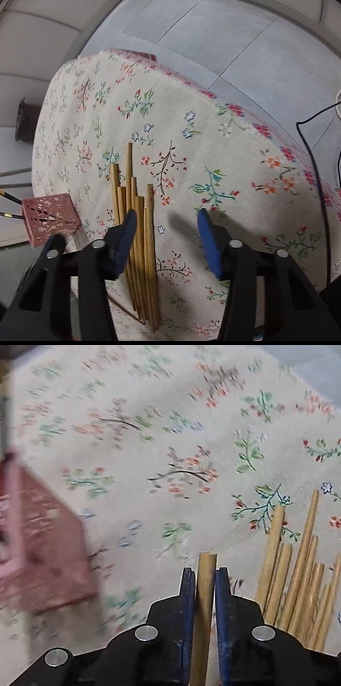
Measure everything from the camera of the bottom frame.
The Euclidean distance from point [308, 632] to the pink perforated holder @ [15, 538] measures 7.3 inches.
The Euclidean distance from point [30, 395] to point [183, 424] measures 8.5 inches.
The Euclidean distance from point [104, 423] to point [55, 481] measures 2.9 inches.
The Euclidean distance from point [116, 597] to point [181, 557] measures 2.3 inches.
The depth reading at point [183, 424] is 10.2 inches.
